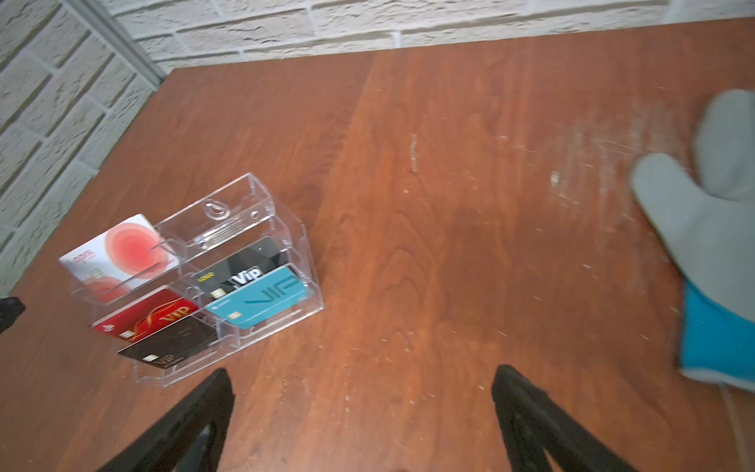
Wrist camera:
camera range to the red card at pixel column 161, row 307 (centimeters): 25.4
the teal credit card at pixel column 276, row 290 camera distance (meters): 0.259
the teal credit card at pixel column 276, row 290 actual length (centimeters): 8.5
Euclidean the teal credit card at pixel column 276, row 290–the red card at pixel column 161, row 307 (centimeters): 10.9
